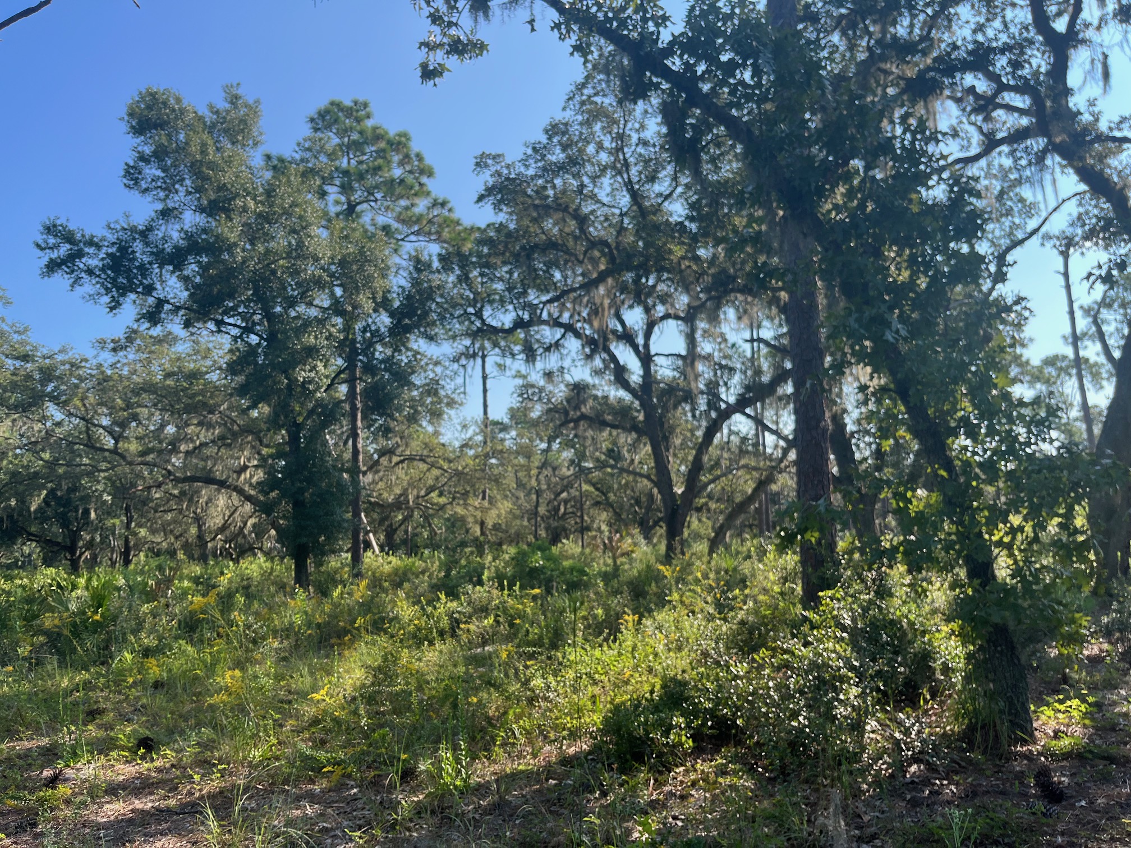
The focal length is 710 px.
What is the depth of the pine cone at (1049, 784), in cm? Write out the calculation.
Opposite edges: (1038, 768), (1060, 803)
Actual size ≈ 21.5 cm
Size in the image = √((1060 - 1038)² + (803 - 768)²) = 41 px
Distance = focal length × actual size / size in the image = 710 × 21.5 / 41 = 372.3 cm
